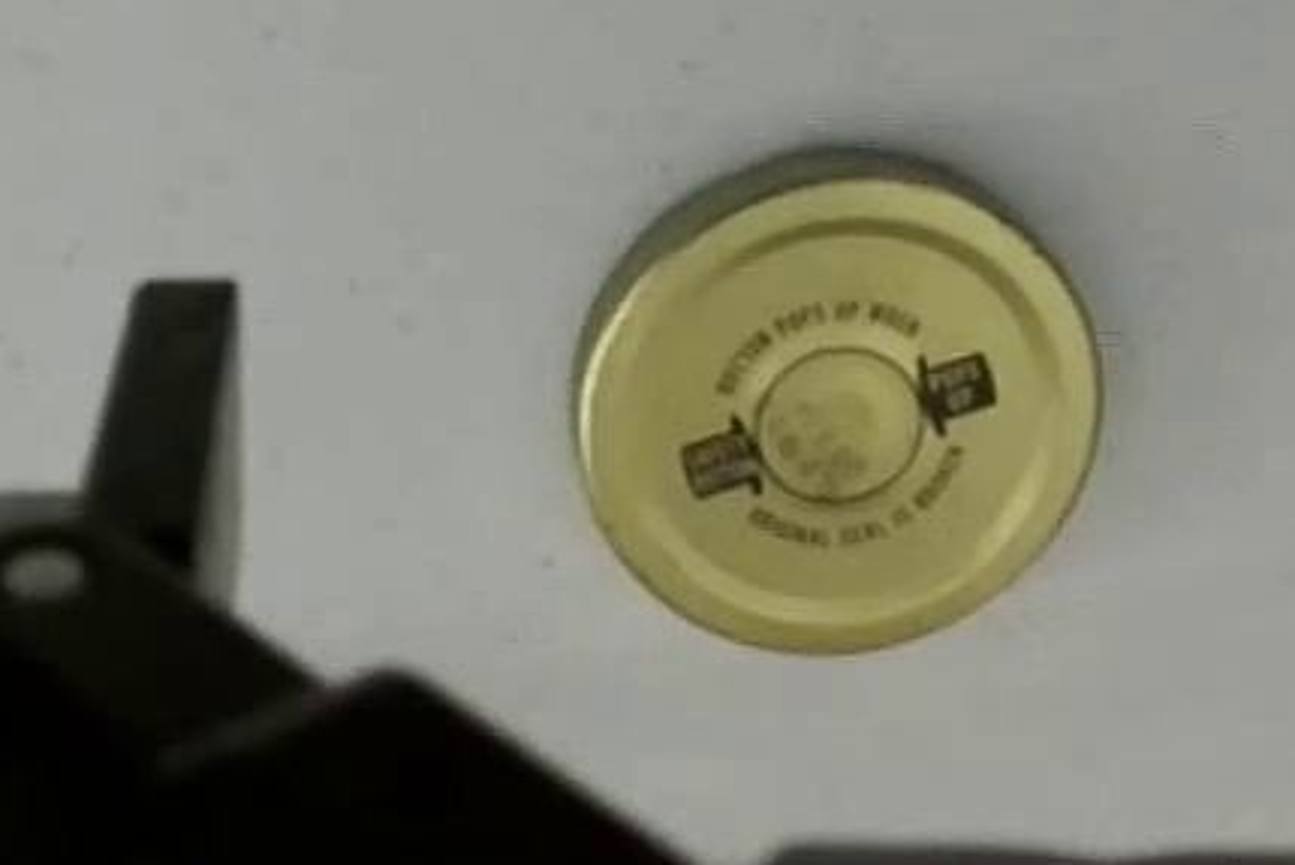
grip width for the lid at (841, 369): 2.5 inches
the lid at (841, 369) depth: 10.8 inches
